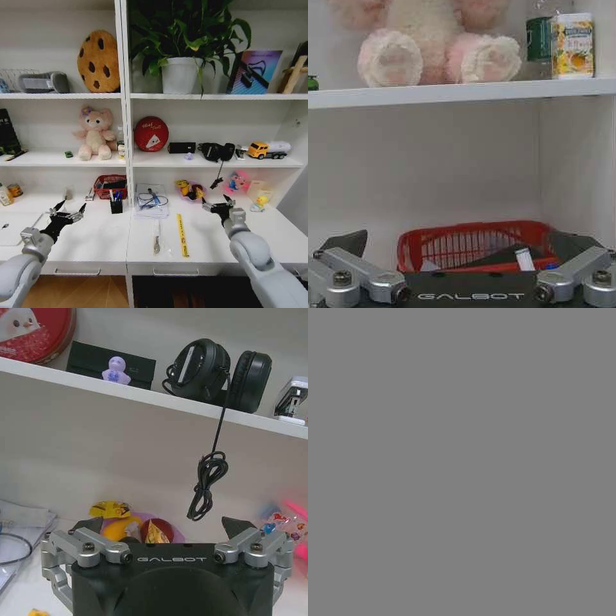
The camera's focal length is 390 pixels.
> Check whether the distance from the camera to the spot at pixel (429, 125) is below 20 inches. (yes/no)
no
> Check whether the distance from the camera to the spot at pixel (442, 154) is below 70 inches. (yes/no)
yes
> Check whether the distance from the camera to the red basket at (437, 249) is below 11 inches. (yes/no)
no
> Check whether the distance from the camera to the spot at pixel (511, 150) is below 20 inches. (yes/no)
no
